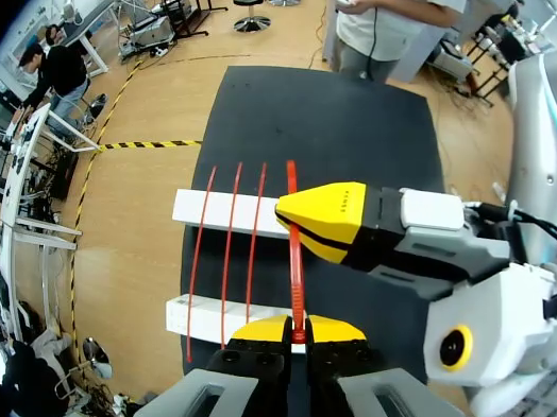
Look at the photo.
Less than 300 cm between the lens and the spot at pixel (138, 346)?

Yes

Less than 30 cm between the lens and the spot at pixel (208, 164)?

No

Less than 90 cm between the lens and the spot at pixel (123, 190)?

No

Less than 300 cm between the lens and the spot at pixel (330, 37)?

Yes

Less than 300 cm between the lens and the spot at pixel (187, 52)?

Yes

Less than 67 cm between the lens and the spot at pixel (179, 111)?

No

